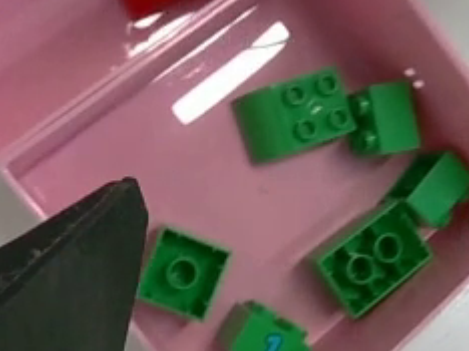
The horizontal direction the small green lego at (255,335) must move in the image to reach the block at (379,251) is right.
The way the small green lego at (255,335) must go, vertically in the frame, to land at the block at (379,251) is up.
